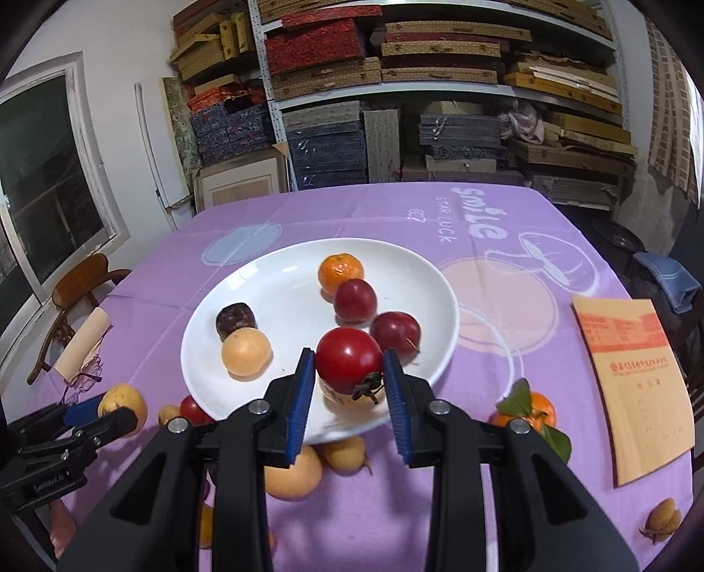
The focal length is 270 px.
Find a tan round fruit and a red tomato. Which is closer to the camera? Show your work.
Tan round fruit: at (245, 352), depth ≈ 20.9 cm
Red tomato: at (348, 354), depth ≈ 11.3 cm
Compare the depths: 11.3 < 20.9
Closer to the camera: red tomato
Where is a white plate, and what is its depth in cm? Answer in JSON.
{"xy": [280, 287], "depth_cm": 32.1}
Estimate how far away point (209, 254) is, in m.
0.468
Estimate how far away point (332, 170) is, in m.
1.311
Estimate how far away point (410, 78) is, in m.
0.914
